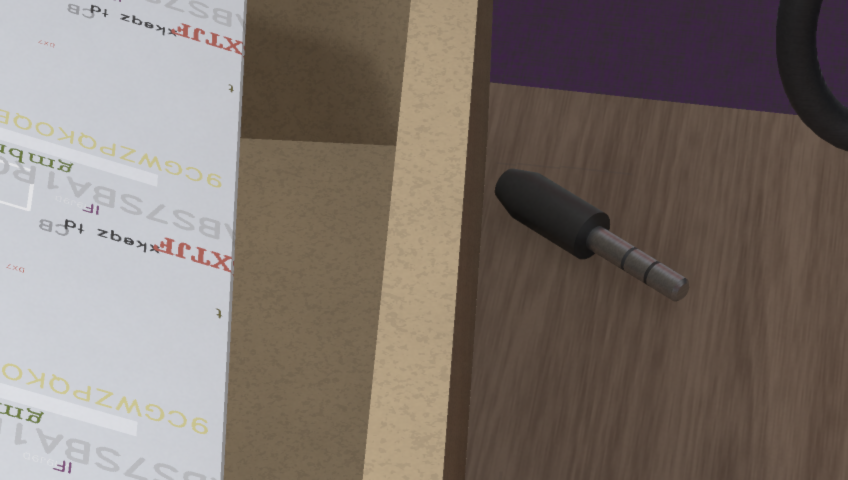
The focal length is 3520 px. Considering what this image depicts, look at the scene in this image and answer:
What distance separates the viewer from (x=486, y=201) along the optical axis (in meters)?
0.884

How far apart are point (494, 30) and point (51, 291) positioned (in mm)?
1846

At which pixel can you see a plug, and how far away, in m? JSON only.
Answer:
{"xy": [580, 228], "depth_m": 0.857}

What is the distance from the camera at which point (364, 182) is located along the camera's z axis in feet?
2.900

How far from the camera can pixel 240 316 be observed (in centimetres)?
84.0

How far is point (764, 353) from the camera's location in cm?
83.8

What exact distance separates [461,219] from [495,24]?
187.1 cm

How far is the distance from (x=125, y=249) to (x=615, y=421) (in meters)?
0.209

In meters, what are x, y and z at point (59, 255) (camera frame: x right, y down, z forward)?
(-0.065, 0.003, 0.628)

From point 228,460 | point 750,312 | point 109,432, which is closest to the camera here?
point 109,432

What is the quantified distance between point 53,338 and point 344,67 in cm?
28.5

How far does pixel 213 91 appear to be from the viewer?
69.1 centimetres

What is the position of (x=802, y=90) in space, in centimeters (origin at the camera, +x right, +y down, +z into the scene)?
(9.2, -3.6, 85.2)

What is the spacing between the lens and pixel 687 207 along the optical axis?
884 mm

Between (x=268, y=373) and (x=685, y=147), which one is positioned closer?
(x=268, y=373)

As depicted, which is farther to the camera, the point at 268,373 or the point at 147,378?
the point at 268,373

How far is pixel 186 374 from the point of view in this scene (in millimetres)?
614

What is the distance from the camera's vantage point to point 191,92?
688 mm
